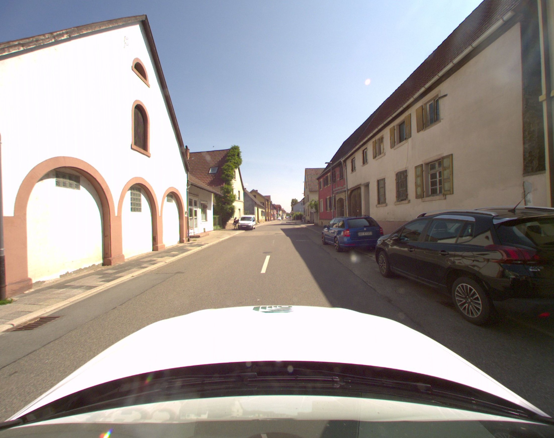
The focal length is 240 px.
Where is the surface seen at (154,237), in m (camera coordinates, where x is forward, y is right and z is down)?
(11.04, -5.71, 0.87)

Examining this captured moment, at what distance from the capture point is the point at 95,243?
755 centimetres

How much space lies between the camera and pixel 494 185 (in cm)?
703

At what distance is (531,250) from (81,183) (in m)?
9.80

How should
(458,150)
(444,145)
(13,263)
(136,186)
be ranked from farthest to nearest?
(136,186), (444,145), (458,150), (13,263)

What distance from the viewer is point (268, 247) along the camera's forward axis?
1150cm

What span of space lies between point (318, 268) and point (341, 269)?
61cm

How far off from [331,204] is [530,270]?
74.3 feet

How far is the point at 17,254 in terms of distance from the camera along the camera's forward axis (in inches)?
195

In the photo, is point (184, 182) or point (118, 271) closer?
point (118, 271)

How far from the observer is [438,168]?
373 inches

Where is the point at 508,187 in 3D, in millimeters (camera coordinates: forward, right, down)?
(6643, 6127, -828)

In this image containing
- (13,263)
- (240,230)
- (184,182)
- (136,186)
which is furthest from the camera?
(240,230)

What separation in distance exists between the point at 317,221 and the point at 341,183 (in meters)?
13.0

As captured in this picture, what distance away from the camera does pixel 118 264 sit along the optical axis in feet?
26.5

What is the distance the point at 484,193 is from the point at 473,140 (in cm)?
168

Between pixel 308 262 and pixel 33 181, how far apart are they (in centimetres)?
733

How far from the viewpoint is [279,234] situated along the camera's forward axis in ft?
64.2

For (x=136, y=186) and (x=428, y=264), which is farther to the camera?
(x=136, y=186)

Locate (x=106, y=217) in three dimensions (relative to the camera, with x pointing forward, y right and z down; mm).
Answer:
(7912, -5744, -36)

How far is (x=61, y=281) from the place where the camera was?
605cm

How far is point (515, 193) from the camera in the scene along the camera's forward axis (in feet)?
21.2

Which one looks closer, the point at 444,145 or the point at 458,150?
the point at 458,150
